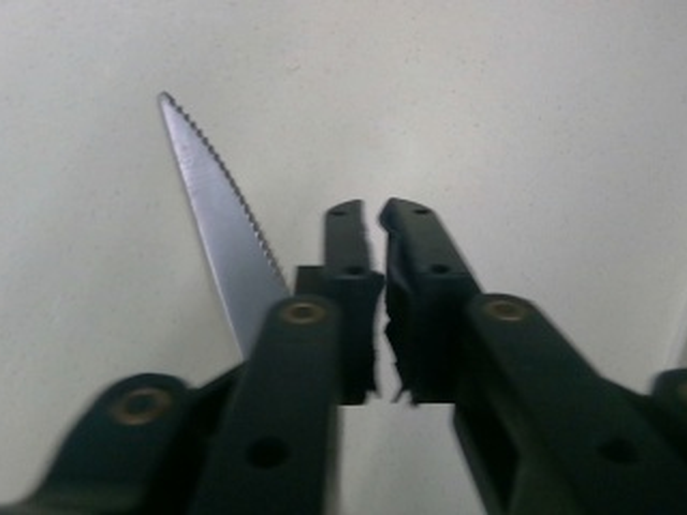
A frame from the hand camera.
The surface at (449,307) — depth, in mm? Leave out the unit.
77
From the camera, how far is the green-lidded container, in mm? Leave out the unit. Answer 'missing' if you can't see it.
missing
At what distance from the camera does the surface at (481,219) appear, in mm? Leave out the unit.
153
